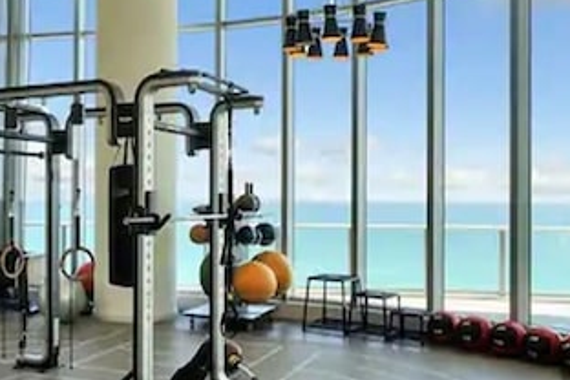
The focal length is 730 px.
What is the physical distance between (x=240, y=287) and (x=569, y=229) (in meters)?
3.43

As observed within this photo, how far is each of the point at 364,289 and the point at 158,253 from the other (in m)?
2.43

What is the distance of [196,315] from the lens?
797 centimetres

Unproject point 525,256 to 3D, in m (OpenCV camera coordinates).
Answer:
(2.31, 0.65, 7.37)

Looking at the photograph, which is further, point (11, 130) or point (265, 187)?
point (265, 187)

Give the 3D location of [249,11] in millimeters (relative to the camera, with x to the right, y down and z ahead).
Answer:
(-486, -2363, 9644)

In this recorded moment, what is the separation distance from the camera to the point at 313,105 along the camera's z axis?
9195 millimetres

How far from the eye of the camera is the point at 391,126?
8826 mm

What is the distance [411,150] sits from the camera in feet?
27.8

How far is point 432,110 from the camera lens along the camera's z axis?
805 cm

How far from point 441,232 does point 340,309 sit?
1.50 metres

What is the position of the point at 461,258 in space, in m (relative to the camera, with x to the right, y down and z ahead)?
(1.97, 0.77, 8.48)

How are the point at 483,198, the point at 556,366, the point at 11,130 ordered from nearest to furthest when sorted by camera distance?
the point at 11,130 < the point at 556,366 < the point at 483,198

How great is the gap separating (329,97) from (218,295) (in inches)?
167

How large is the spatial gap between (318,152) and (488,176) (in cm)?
220

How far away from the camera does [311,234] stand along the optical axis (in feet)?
31.0

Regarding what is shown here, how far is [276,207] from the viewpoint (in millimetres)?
9295

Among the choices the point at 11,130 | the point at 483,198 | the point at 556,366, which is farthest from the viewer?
the point at 483,198

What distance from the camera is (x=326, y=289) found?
862 cm

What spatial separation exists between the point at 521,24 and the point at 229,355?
14.1 ft

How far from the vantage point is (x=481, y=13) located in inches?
313

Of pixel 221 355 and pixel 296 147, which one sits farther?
pixel 296 147
